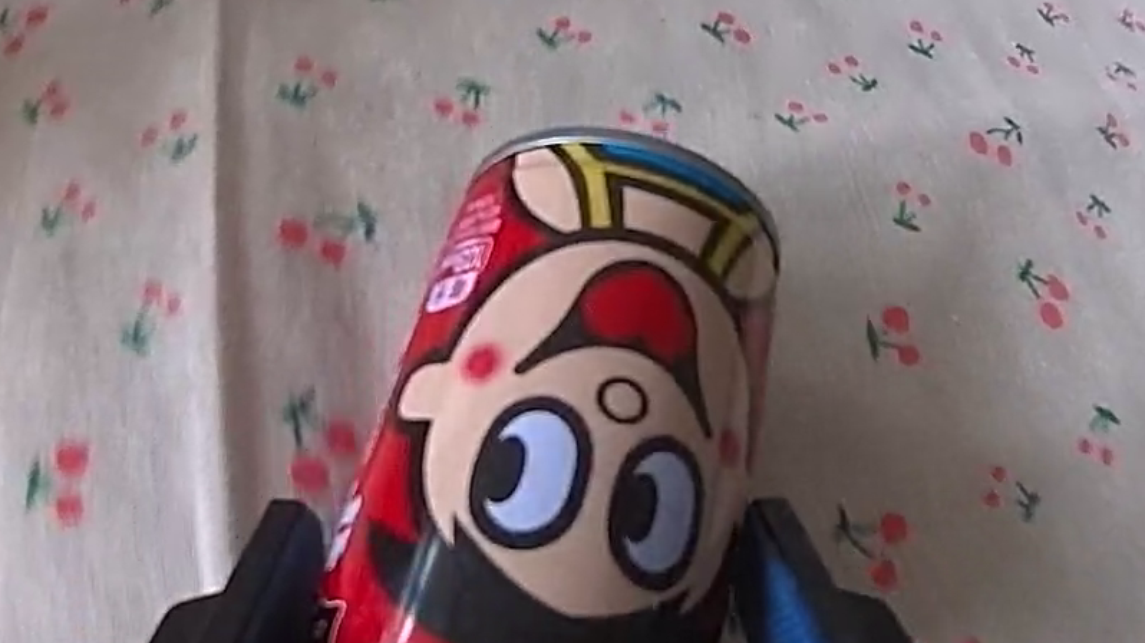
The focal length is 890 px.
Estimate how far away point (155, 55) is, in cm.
17.6
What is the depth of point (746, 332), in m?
0.107
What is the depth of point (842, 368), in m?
0.160
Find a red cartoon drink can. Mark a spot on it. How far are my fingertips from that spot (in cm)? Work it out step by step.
Where the fingertips would meet: at (522, 529), depth: about 13.1 cm
Red cartoon drink can: at (525, 590), depth: about 8.5 cm
Forward = object depth - fingertip depth = 8.5 - 13.1 = -4.6 cm
Right of the fingertips: about 0.0 cm
Down from the fingertips: about -0.6 cm
Total distance = sqrt(forward^2 + right^2 + down^2) = sqrt((-4.6)^2 + 0.0^2 + (-0.6)^2) = 4.6 cm
